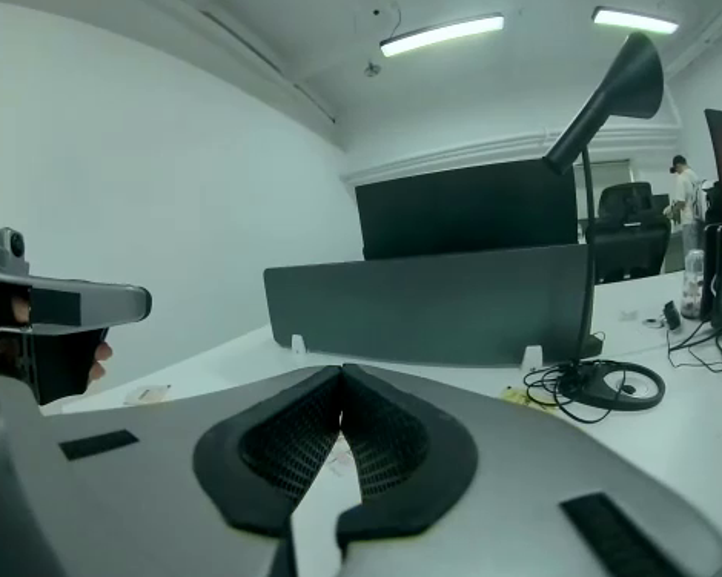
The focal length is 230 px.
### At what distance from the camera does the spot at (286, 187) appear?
2029 mm

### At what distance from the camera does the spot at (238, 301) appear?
1542 mm

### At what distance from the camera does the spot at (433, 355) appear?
515 mm

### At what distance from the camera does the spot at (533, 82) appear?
1942 mm

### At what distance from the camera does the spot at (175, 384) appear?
476 mm

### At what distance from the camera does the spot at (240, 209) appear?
1542 mm

